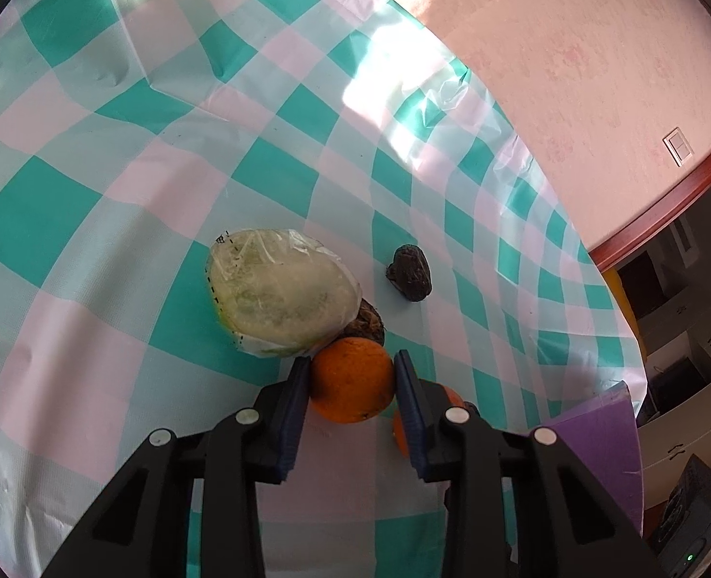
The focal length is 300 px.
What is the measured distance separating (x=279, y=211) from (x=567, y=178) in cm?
78.6

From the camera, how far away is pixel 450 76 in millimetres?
298

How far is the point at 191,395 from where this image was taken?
0.095 metres

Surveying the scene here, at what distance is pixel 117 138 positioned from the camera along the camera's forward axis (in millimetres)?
113

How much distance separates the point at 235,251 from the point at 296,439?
0.072 meters

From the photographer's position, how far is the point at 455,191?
0.372 m

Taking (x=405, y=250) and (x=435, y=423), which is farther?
(x=405, y=250)

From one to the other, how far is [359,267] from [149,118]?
6.97 inches

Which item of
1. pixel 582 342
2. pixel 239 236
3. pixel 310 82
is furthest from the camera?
pixel 582 342

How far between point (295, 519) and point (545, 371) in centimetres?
42.2

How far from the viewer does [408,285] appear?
20.4cm

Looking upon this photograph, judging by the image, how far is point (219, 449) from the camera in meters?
0.063

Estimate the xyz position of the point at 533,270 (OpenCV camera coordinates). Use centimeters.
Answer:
(29.2, -2.9, 42.9)

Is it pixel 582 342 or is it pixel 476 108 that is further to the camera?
pixel 582 342

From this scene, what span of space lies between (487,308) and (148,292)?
32.6cm

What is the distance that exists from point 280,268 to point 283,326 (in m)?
0.026

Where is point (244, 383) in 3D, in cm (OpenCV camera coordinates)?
(-4.5, 3.8, 11.2)

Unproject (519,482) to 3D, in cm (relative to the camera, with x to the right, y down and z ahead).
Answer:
(4.6, 5.4, 6.1)

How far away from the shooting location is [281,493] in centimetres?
9.5

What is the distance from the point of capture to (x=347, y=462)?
0.122 metres

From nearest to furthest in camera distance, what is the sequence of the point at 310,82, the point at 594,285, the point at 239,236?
the point at 239,236
the point at 310,82
the point at 594,285

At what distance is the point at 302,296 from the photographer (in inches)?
4.18

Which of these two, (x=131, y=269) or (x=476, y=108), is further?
(x=476, y=108)
